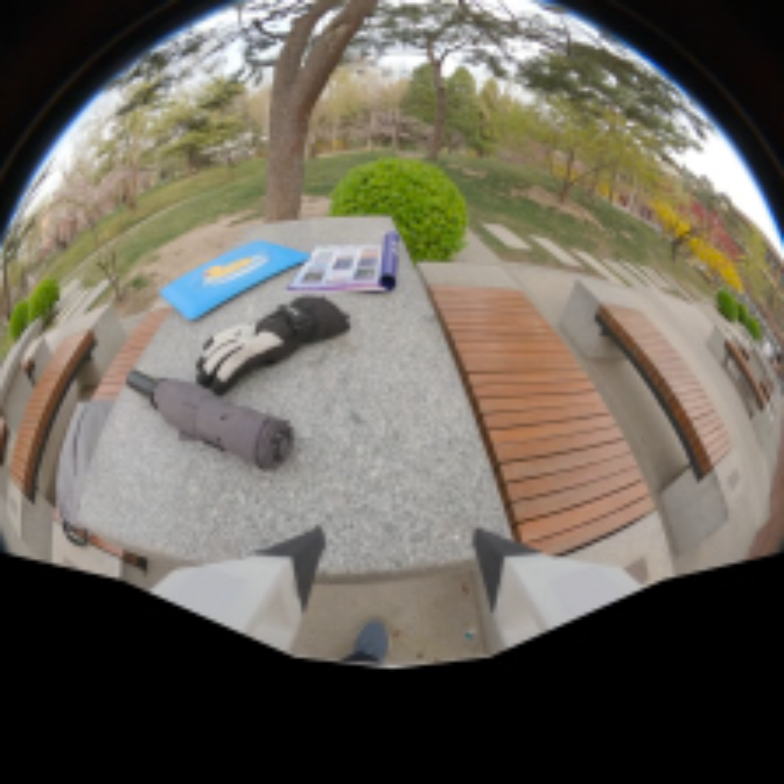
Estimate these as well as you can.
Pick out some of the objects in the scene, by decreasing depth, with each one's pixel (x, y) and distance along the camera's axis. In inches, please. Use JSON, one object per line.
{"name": "round green bush", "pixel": [428, 211], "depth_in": 66.5}
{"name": "wooden slat bench", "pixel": [568, 477], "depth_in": 27.4}
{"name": "purple open magazine", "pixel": [327, 267], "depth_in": 25.5}
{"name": "blue folder", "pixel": [204, 288], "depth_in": 21.8}
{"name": "black and white glove", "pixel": [225, 358], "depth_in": 14.8}
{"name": "gray folded umbrella", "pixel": [260, 439], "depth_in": 10.8}

